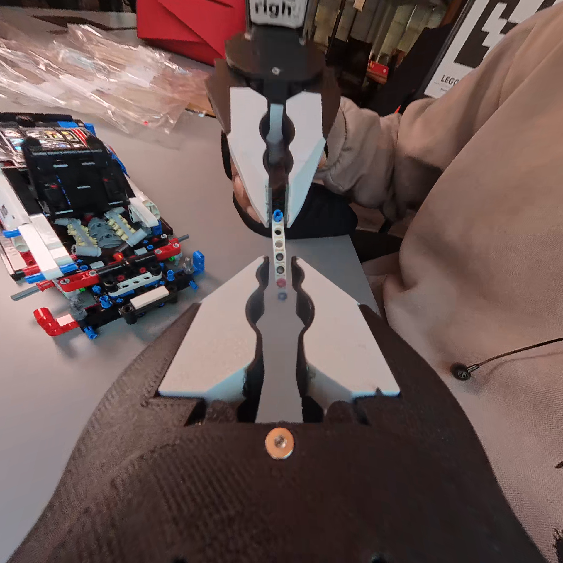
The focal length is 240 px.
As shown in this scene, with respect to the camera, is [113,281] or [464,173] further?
[464,173]

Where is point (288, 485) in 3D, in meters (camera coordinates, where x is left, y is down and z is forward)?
(-0.001, 0.038, 0.044)

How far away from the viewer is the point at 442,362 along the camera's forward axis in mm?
189

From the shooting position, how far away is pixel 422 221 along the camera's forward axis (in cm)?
26.4

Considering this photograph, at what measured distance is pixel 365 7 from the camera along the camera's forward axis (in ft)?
14.628

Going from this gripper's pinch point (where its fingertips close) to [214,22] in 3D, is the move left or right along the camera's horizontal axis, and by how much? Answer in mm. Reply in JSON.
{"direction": "left", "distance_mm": 193}

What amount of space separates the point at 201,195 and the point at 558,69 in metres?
0.355

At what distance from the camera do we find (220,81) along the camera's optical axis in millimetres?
162

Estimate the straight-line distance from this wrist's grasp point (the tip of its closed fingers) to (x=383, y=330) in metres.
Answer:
0.084

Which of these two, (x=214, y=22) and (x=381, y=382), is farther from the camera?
(x=214, y=22)

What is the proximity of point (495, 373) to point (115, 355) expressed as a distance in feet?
0.862

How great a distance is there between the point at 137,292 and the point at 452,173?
31.3 cm

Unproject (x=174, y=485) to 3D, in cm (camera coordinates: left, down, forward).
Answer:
(2.0, 3.8, 4.4)

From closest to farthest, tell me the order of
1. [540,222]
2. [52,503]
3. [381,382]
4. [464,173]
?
[52,503], [381,382], [540,222], [464,173]

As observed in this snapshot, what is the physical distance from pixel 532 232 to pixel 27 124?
0.444 m

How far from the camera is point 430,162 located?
29.2cm

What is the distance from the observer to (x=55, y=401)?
14.1cm

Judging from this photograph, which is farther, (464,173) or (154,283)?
(464,173)

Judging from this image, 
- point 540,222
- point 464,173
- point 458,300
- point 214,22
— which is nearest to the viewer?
point 540,222

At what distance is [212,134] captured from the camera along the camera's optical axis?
479 millimetres

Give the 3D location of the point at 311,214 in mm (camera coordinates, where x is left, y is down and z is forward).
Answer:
(-41, -93, 327)

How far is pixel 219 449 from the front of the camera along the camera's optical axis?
0.049 m

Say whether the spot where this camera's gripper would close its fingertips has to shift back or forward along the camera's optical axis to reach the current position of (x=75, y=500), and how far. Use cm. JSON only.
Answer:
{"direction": "back", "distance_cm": 10.8}

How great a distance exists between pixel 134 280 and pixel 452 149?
36.2 cm

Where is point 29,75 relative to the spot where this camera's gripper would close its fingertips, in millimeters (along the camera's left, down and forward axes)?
(380, -296, 203)

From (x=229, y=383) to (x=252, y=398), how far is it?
117 millimetres

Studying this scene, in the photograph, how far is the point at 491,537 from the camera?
39 millimetres
